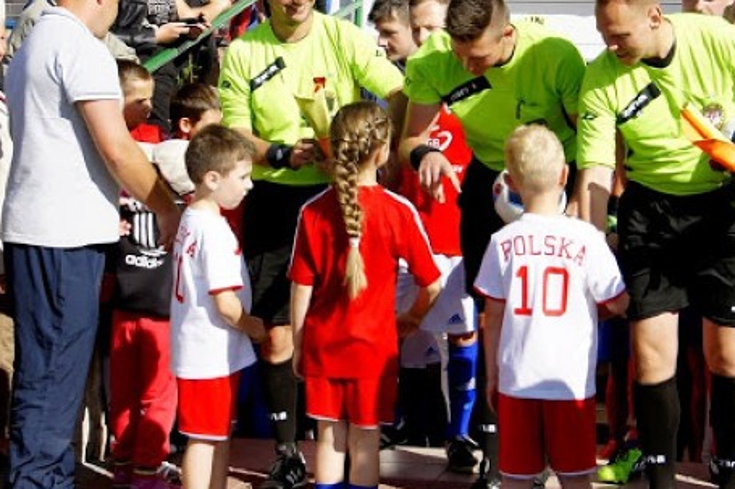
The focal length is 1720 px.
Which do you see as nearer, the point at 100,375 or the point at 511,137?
the point at 511,137

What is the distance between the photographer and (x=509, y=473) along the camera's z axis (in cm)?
585

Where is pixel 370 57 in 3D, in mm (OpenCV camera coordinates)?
(13, -759, 6960)

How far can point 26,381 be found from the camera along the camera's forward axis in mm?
6408

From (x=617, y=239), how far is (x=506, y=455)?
4.27 ft

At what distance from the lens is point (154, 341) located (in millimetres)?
7251

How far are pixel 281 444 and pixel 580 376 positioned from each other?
1734mm

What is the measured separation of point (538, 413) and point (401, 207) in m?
0.88

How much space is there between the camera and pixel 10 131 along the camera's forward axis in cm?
658

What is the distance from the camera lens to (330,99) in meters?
6.84

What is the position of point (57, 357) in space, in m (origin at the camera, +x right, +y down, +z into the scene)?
(-1.14, 0.41, 6.41)

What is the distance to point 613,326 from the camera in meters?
7.73

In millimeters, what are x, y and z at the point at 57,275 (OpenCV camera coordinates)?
(-1126, 110, 6337)

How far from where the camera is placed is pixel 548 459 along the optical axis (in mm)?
5940

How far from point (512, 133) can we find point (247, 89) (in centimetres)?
127

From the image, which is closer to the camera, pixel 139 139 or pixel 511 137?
pixel 511 137

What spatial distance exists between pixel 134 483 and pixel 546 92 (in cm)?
232

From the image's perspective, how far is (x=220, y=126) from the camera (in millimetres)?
6514

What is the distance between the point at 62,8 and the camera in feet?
20.9

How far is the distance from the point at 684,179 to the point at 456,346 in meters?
1.52
